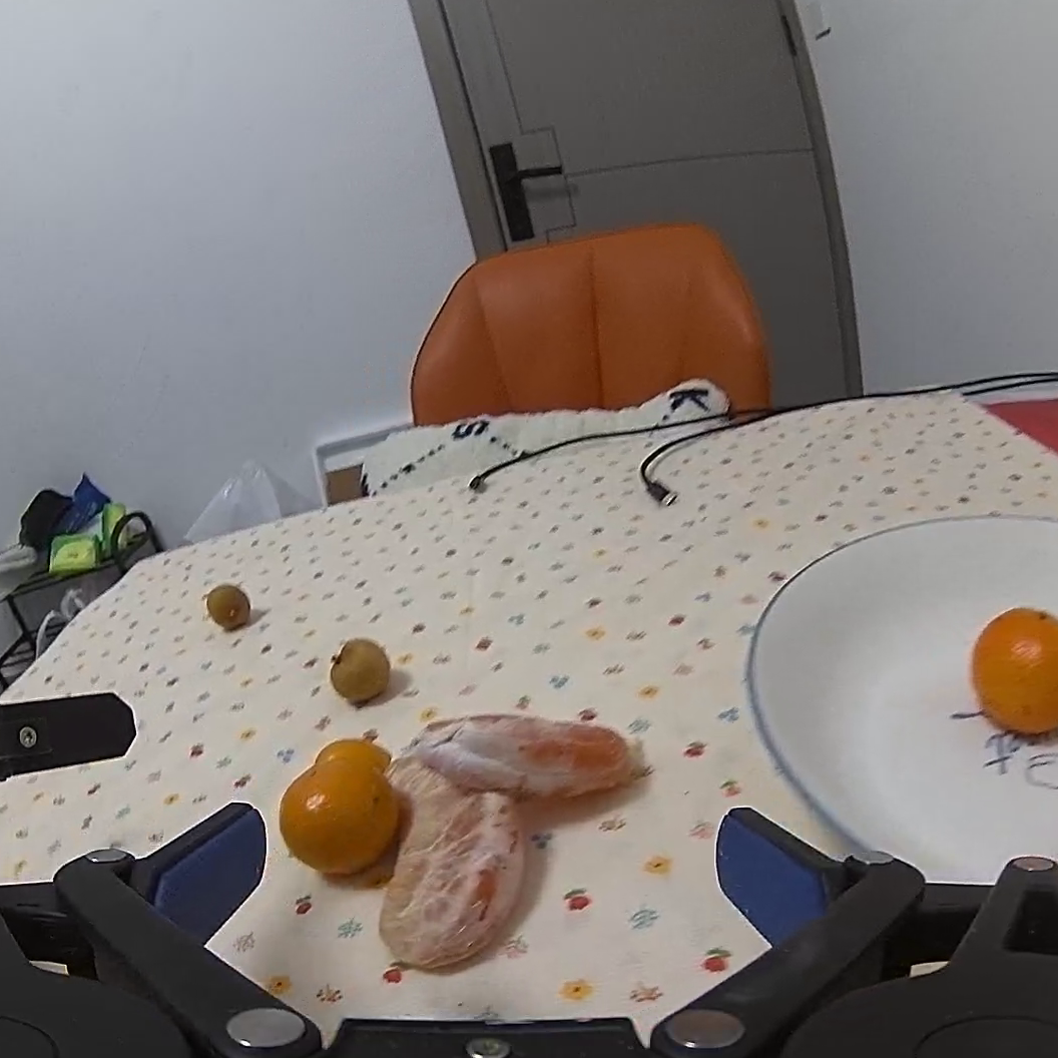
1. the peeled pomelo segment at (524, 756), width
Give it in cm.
Just about 2.5 cm.
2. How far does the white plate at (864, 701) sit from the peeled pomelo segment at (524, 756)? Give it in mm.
Just about 121 mm.
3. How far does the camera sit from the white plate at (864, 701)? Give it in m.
About 0.237 m from the camera.
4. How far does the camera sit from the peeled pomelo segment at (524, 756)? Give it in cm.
Approximately 22.3 cm.
